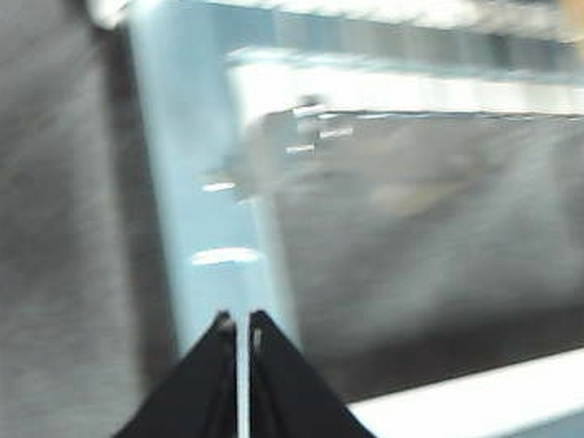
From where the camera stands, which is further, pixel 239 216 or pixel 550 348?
pixel 550 348

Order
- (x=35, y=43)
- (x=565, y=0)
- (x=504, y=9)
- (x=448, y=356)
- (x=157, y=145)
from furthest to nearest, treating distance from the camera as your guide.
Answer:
(x=504, y=9)
(x=448, y=356)
(x=565, y=0)
(x=35, y=43)
(x=157, y=145)

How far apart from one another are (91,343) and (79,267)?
0.073 feet

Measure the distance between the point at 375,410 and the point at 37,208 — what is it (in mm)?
114

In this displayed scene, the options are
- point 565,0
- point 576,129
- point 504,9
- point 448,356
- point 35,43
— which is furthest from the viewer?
point 576,129

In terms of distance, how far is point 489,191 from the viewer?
1.089ft

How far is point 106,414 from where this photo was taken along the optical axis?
21.5cm

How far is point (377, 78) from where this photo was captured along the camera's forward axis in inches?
10.93

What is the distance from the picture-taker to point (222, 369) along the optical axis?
0.324 ft

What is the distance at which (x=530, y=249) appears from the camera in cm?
33.8

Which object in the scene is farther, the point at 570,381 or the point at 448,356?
the point at 448,356

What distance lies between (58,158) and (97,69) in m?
0.035

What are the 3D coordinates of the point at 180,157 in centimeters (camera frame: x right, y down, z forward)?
(-3.1, -1.7, 20.2)

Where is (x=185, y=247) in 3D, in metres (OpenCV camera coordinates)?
(-0.028, 0.008, 0.195)

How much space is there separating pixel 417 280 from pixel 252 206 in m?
0.106

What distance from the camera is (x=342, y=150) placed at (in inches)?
11.43

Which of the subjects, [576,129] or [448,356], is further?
[576,129]

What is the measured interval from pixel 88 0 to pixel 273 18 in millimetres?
63

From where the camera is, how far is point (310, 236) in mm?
271

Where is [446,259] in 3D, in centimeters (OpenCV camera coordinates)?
(6.2, 1.6, 30.7)

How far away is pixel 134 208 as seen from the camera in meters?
0.235

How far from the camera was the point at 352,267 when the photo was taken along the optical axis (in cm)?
27.9

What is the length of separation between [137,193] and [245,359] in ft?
0.465
